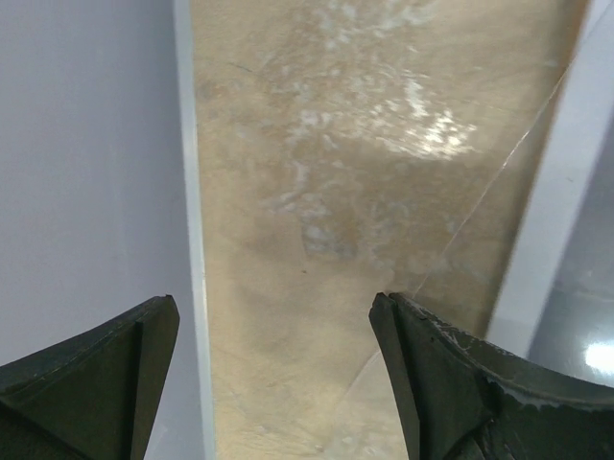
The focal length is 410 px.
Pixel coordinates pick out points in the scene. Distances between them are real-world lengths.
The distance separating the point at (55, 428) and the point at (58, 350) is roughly 2.1 centimeters.
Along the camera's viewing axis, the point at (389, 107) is 13.6 centimeters out.
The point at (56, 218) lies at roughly 16.3 centimeters from the camera.
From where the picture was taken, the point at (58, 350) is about 9.1 centimeters away.
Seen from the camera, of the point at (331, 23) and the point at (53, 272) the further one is the point at (53, 272).
